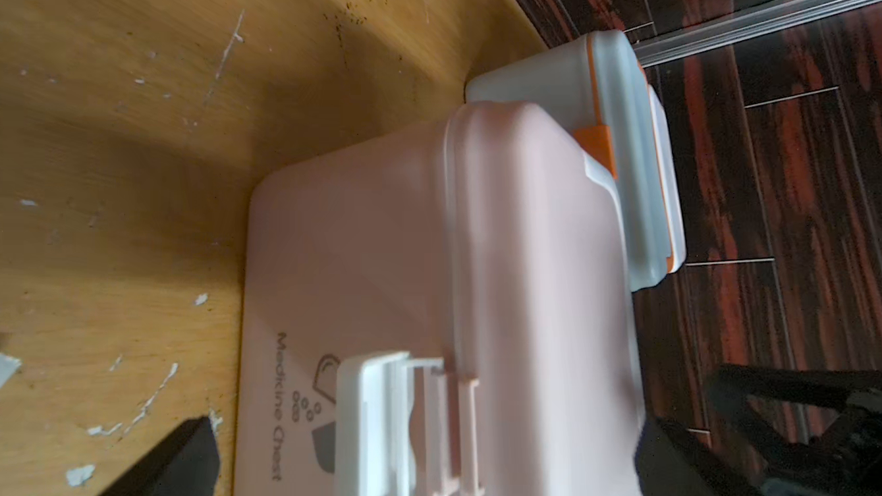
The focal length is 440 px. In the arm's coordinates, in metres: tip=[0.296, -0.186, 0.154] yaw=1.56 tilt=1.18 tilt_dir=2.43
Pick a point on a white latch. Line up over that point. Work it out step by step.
White latch: pixel (383, 490)
Going straight down, the gripper lands at: (419, 440)
Error right in the picture: about 0.028 m (as if seen from straight overhead; perspective puts the point's pixel left of the landing spot)
Error up in the picture: about -0.019 m
Picture right, in the arm's axes = (cos(yaw), sin(yaw)) = (cos(1.56), sin(1.56)) = (0.011, 1.000)
Picture up, in the arm's axes = (-sin(yaw), cos(yaw)) = (-1.000, 0.011)
Move = error right * picture right + error up * picture up = 0.028 * (0.011, 1.000) + (-0.019) * (-1.000, 0.011) = (0.019, 0.028) m
Goal = tip + move = (0.296, -0.186) + (0.019, 0.028) = (0.315, -0.158) m
Distance to move = sqrt(0.019^2 + 0.028^2) = 0.034 m
Lined up to begin with (within 0.02 m)? 0.034 >= 0.02, so no
